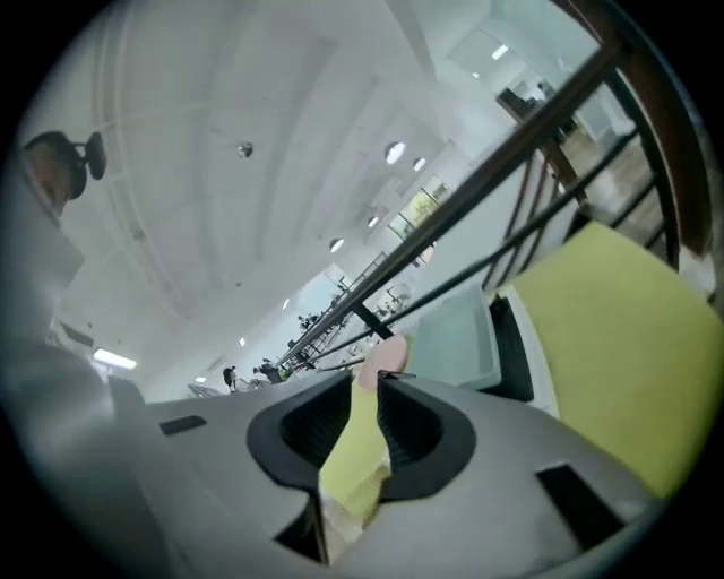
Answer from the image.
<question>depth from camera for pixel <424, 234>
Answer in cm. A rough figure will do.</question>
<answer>56 centimeters</answer>
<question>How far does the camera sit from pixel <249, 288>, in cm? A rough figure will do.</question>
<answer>500 centimeters</answer>
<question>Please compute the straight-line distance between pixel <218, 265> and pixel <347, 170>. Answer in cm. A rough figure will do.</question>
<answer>498 centimeters</answer>
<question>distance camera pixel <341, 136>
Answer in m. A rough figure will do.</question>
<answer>3.63 meters</answer>
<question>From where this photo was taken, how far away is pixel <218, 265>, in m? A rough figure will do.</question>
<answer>3.77 meters</answer>
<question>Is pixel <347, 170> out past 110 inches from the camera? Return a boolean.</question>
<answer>True</answer>
